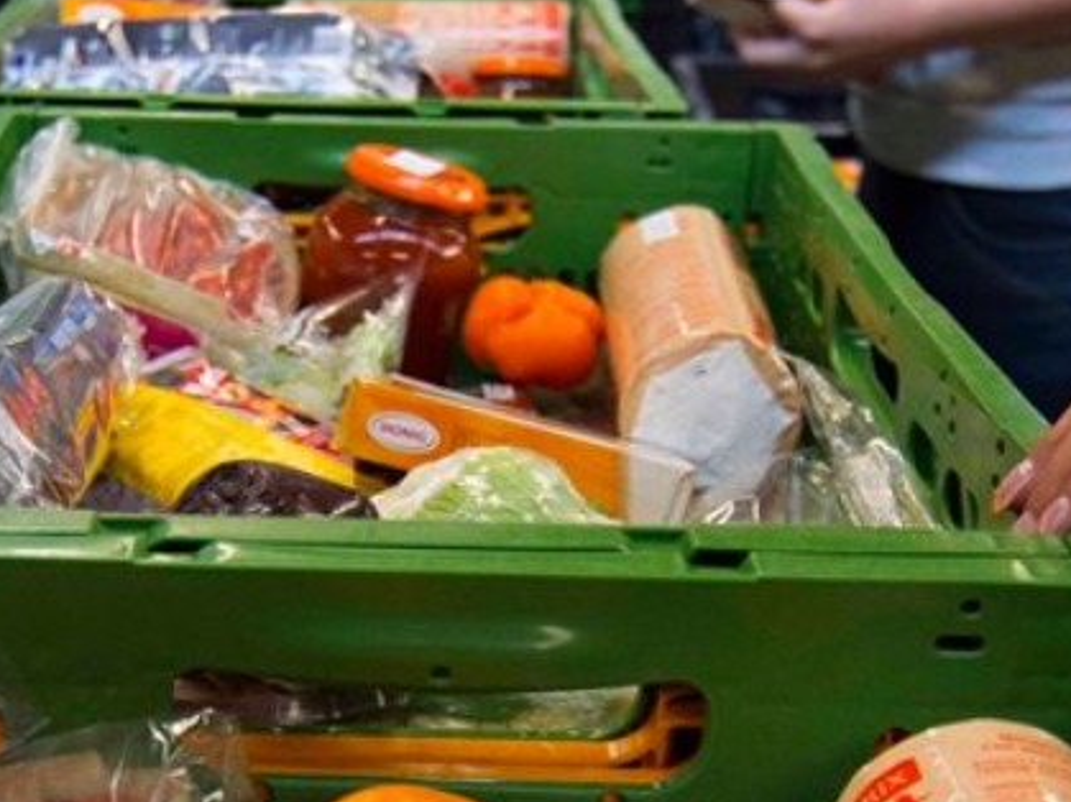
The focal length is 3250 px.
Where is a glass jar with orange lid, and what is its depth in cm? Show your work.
Location: (400, 243)
Edges: (369, 144), (446, 379)
Apparent span = √((446 - 369)² + (379 - 144)²) = 247 px
True span ≈ 10.9 cm
Depth = focal length × true span / apparent span = 3250 × 10.9 / 247 = 143.4 cm
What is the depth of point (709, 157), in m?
1.49
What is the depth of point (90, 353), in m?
1.26
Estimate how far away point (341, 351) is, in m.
1.37
